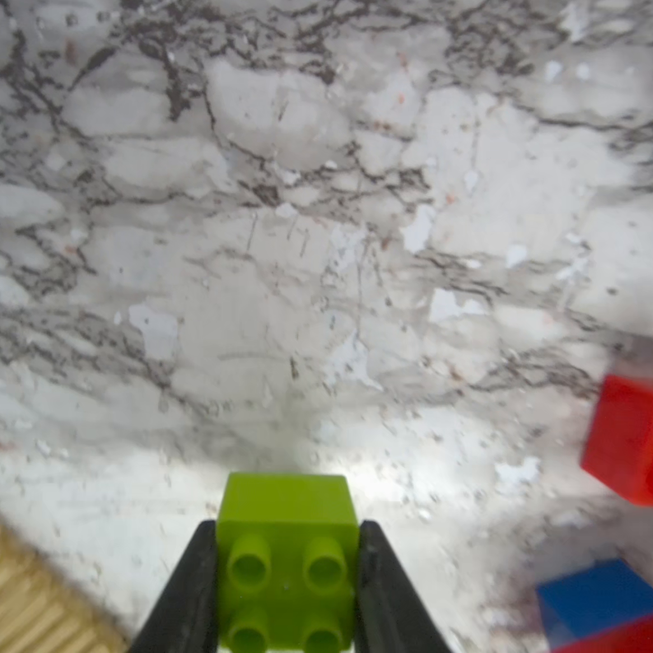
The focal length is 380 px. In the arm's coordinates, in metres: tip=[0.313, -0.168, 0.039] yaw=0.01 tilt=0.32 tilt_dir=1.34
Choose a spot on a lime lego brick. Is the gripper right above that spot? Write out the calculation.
Lime lego brick: at (288, 564)
Going straight down, the gripper lands at: (280, 537)
Gap right in the picture ~ 0.000 m
Gap up in the picture ~ 0.006 m (measured parallel to the ground, though from here the point appears below the landing spot)
Picture right, in the arm's axes = (cos(yaw), sin(yaw)) = (cos(0.01), sin(0.01)) = (1.000, 0.010)
Picture up, in the arm's axes = (-sin(yaw), cos(yaw)) = (-0.010, 1.000)
Move = gap right * picture right + gap up * picture up = 0.000 * (1.000, 0.010) + 0.006 * (-0.010, 1.000) = (0.000, 0.006) m
Goal = tip + move = (0.313, -0.168) + (0.000, 0.006) = (0.313, -0.162) m
Distance to move = sqrt(0.000**2 + 0.006**2) = 0.006 m
Lined up (within 0.02 m)? 0.006 < 0.02, so yes
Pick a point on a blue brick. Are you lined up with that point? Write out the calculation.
Blue brick: at (597, 597)
Going straight down, the gripper lands at: (280, 537)
Gap right in the picture ~ 0.105 m
Gap up in the picture ~ -0.038 m
Picture right, in the arm's axes = (cos(yaw), sin(yaw)) = (cos(0.01), sin(0.01)) = (1.000, 0.010)
Picture up, in the arm's axes = (-sin(yaw), cos(yaw)) = (-0.010, 1.000)
Move = gap right * picture right + gap up * picture up = 0.105 * (1.000, 0.010) + (-0.038) * (-0.010, 1.000) = (0.105, -0.037) m
Goal = tip + move = (0.313, -0.168) + (0.105, -0.037) = (0.418, -0.205) m
Distance to move = sqrt(0.105**2 + (-0.037)**2) = 0.111 m
Lined up (within 0.02 m)? 0.111 >= 0.02, so no
